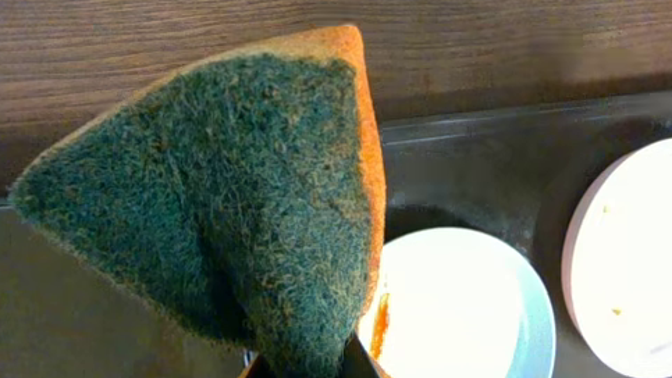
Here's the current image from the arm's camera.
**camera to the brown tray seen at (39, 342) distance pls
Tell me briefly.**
Roughly 9.9 in.

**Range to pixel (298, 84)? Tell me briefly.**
Somewhere near 2.9 in.

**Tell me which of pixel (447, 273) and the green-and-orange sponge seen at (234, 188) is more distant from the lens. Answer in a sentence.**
The farther one is pixel (447, 273).

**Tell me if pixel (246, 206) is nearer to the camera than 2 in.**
no

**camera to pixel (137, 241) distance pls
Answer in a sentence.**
It's about 2.9 in away.

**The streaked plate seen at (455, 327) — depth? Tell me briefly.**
Estimated at 13.0 in.

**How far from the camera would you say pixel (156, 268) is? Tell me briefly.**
Estimated at 3.0 in.

